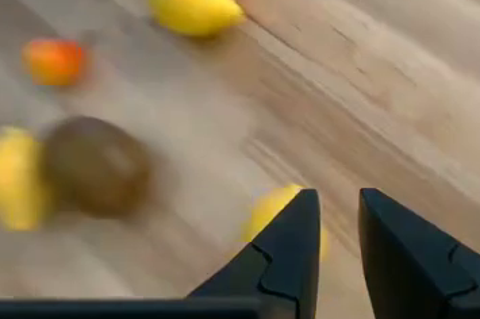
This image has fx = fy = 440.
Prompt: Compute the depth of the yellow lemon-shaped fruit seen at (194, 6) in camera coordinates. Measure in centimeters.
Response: 26.5

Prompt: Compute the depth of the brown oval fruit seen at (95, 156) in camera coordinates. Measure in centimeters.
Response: 23.7

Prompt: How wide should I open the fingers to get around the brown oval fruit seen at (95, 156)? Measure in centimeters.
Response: 6.5

